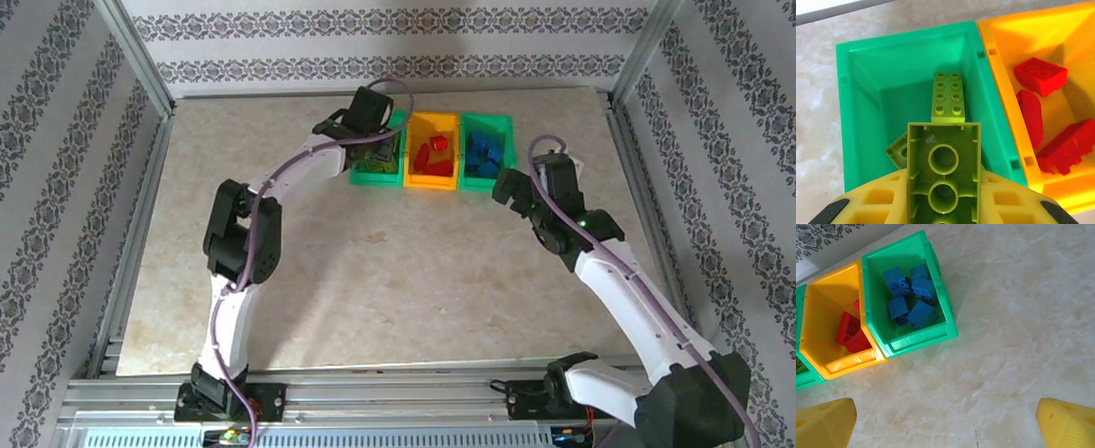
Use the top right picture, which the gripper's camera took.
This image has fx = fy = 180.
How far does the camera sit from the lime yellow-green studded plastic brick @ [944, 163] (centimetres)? Maybe 8.3cm.
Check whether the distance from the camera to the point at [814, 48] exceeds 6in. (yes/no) yes
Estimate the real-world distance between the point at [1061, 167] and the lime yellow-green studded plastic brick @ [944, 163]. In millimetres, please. I'd say 143mm.
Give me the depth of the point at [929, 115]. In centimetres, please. About 21.2cm from the camera.
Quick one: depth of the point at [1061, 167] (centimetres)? About 16.9cm.
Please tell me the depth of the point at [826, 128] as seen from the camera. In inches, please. About 8.3in.
